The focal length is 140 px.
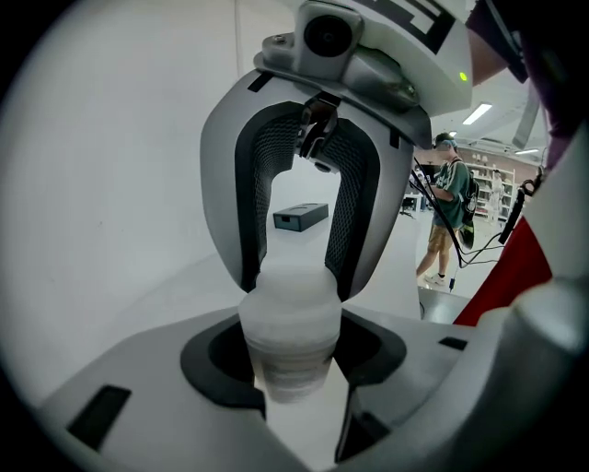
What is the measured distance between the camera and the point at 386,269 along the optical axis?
10.49 inches

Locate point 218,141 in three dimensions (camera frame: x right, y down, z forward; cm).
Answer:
(-4.0, -5.0, 6.0)

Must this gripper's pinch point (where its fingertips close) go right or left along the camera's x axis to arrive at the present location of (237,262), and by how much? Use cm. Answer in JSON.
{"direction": "left", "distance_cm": 4.1}

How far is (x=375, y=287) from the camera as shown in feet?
0.75

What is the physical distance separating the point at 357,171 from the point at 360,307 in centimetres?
19.2

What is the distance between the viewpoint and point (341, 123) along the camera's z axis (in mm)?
62

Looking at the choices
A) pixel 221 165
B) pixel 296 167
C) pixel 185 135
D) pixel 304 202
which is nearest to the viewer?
pixel 221 165

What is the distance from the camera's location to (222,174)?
0.07 meters

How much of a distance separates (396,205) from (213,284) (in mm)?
362

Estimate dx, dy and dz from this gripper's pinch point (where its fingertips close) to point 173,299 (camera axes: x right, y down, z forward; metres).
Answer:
(-0.288, 0.094, 0.135)

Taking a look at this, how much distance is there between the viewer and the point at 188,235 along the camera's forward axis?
37.0cm

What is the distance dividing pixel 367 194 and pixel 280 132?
62mm

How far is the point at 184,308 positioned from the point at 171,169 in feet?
1.22

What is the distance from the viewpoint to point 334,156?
0.09 meters

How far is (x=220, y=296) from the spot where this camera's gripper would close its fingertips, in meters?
0.23

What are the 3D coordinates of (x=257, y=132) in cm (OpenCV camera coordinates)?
(-1.9, -5.4, 6.1)

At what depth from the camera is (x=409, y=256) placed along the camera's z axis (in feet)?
0.95

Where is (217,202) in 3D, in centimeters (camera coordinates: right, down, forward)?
(-4.1, -1.8, 6.8)

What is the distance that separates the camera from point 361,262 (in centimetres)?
8.1

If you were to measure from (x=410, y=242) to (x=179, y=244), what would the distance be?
2.309 feet

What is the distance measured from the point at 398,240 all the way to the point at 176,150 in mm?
732

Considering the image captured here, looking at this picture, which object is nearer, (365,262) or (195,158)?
(365,262)

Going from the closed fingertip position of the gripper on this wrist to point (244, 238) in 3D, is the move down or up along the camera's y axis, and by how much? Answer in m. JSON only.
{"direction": "up", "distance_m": 0.052}

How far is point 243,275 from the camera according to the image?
8.1cm

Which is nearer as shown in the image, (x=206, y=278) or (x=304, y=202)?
(x=206, y=278)

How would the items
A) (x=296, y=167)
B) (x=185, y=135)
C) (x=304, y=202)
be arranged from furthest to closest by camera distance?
1. (x=304, y=202)
2. (x=296, y=167)
3. (x=185, y=135)
